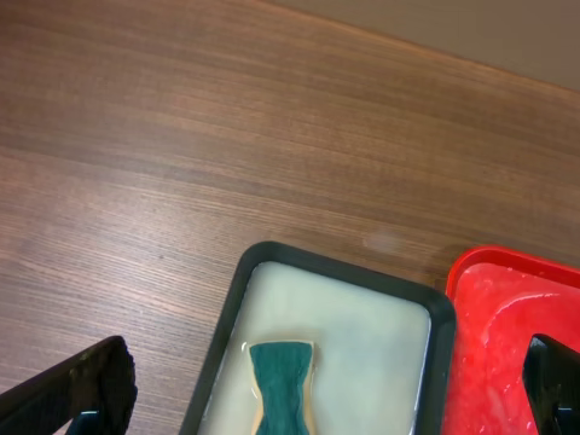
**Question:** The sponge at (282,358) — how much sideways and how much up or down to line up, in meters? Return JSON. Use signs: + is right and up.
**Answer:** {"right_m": -0.036, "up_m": -0.161}

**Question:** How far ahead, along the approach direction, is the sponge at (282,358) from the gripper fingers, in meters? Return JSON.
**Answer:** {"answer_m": 0.157}

